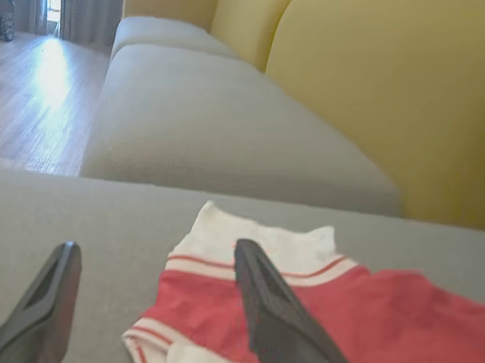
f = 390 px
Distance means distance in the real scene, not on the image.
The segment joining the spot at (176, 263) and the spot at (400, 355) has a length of 16.7 cm.
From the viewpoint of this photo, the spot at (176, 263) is 29.7 cm away.
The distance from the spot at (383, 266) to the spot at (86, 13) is 360.9 cm.
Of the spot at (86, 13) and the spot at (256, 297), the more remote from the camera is the spot at (86, 13).
